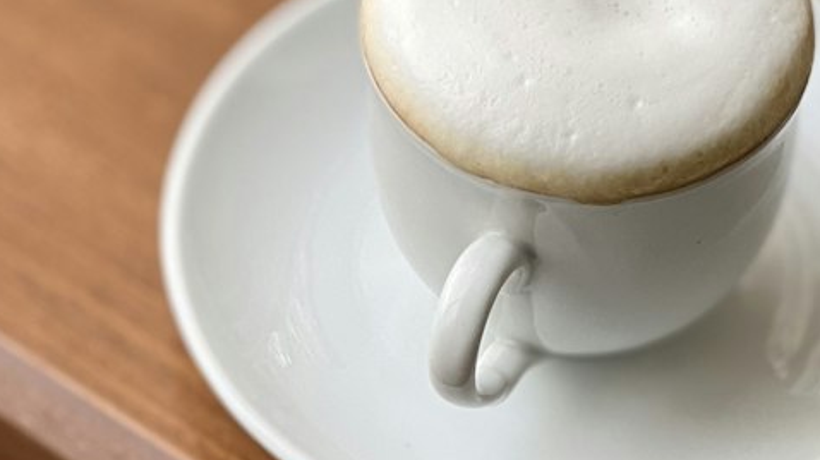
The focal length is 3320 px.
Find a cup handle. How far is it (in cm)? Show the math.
Location: (474, 320)
Endpoints: (467, 402), (489, 230)
Size in pixels = √((489 − 467)² + (402 − 230)²) = 173 px
Real size ≈ 2.5 cm
Distance from the camera = focal length × real size ÷ size in pixels = 3320 × 2.5 ÷ 173 = 48.0 cm
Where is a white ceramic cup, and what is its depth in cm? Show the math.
Location: (563, 258)
Endpoints: (412, 263), (759, 249)
Size in pixels = √((759 − 412)² + (263 − 249)²) = 347 px
Real size ≈ 5.1 cm
Distance from the camera = focal length × real size ÷ size in pixels = 3320 × 5.1 ÷ 347 = 48.8 cm
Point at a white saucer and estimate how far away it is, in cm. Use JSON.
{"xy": [572, 424], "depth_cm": 51.6}
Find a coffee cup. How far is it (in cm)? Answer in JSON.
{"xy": [580, 100], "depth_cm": 47.0}
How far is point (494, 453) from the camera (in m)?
0.510
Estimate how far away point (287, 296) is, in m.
0.528
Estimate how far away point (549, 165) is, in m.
0.469
